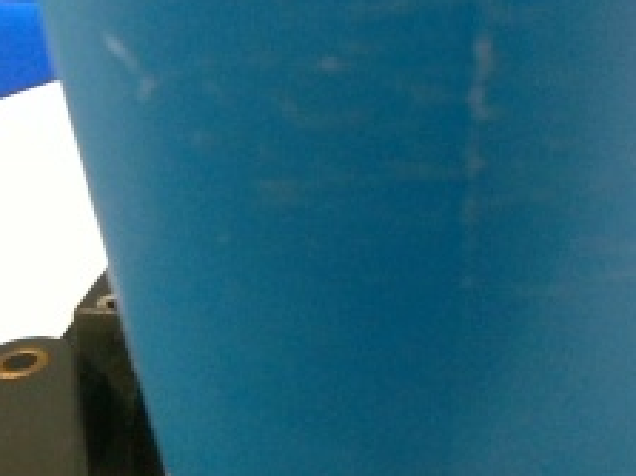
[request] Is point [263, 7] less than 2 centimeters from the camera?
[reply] No
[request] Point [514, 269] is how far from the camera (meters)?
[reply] 0.044 meters
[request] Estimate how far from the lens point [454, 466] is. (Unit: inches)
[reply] 2.1 inches
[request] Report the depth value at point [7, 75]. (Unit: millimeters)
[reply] 327 millimeters
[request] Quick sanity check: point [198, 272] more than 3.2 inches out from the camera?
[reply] No
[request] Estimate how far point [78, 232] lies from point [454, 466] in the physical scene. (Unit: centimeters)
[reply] 20.2 centimeters
